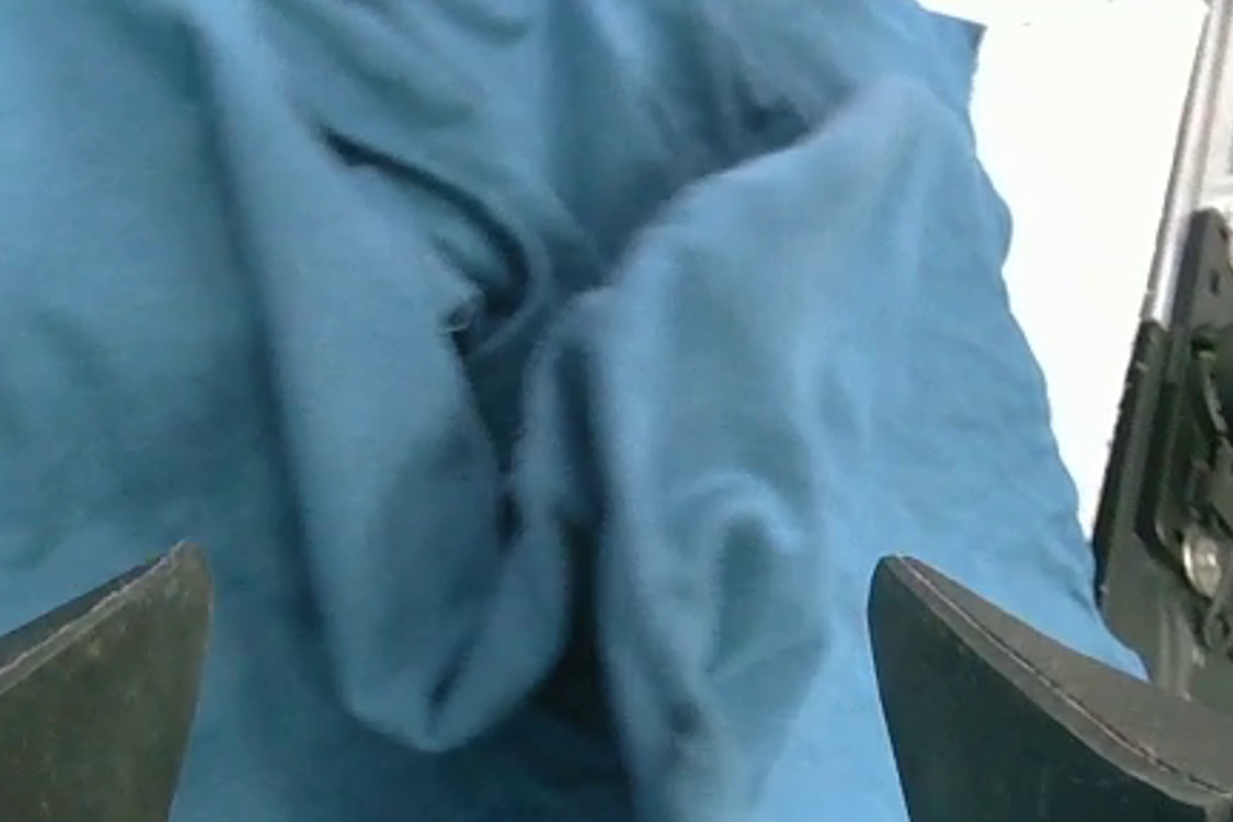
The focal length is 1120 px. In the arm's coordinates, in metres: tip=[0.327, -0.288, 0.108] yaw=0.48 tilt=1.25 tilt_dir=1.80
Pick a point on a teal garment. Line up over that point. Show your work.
Teal garment: pixel (455, 235)
Going straight down, the gripper lands at: (357, 627)
Gap right in the image ≈ 0.026 m
Gap up in the image ≈ 0.088 m
Image right, in the arm's axes = (cos(yaw), sin(yaw)) = (cos(0.48), sin(0.48)) = (0.887, 0.462)
Image up, in the arm's axes = (-sin(yaw), cos(yaw)) = (-0.462, 0.887)
Move = gap right × image right + gap up × image up = 0.026 × (0.887, 0.462) + 0.088 × (-0.462, 0.887) = (-0.018, 0.090) m
Target = tip + move = (0.327, -0.288) + (-0.018, 0.090) = (0.309, -0.198) m
Length of the move = √((-0.018)² + 0.090²) = 0.092 m
Lined up to begin with (within 0.02 m)? 0.092 ≥ 0.02, so no
